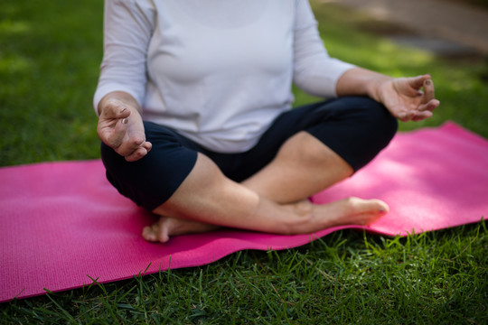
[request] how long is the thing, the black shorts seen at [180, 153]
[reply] 0.64 meters
